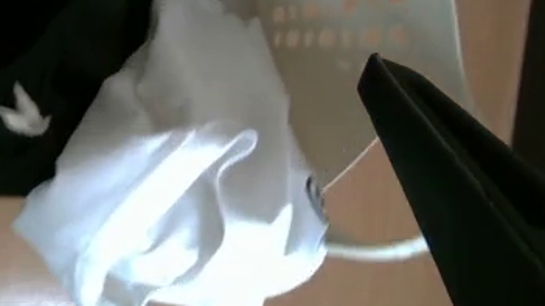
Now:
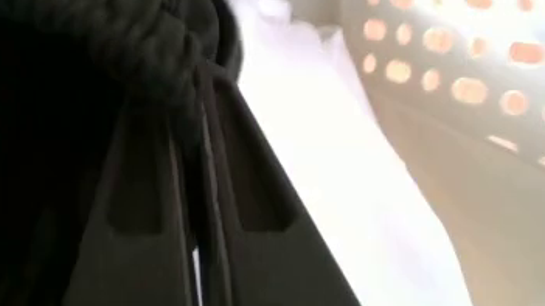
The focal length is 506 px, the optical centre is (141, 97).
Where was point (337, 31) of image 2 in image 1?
[256, 21]
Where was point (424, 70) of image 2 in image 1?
[305, 31]
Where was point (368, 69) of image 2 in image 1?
[278, 41]
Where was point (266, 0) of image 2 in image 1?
[204, 1]
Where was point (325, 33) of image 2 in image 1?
[247, 22]
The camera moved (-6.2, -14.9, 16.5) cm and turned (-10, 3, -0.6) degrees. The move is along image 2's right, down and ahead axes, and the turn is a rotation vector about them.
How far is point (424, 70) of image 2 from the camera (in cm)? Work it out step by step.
Match in image 1: (305, 31)
Lens distortion: small
Without the rotation = (305, 31) rotated by (10, -3, 0.6) degrees = (283, -58)
Shift in x = 283 - 424 = -141 px
Pixels from centre = 283 - 141 = 142 px
Depth = (focal length · move right - pixels from centre · move ahead) / shift = (506 · (-6.2) - 142 · 16.5) / (-141) = (-3137.2 - 2343) / (-141) = -5480.2 / (-141) = 38.9 cm
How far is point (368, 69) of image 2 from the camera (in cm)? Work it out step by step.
Match in image 1: (278, 41)
Lens distortion: small
Without the rotation = (278, 41) rotated by (10, -3, 0.6) degrees = (255, -48)
Shift in y = -48 - 69 = -117 px
Pixels from centre = -48 - 97 = -145 px
Depth = (focal length · move down - pixels from centre · move ahead) / shift = (506 · (-14.9) - (-145) · 16.5) / (-117) = (-7539.4 - (-2392.5)) / (-117) = -5146.9 / (-117) = 44.0 cm
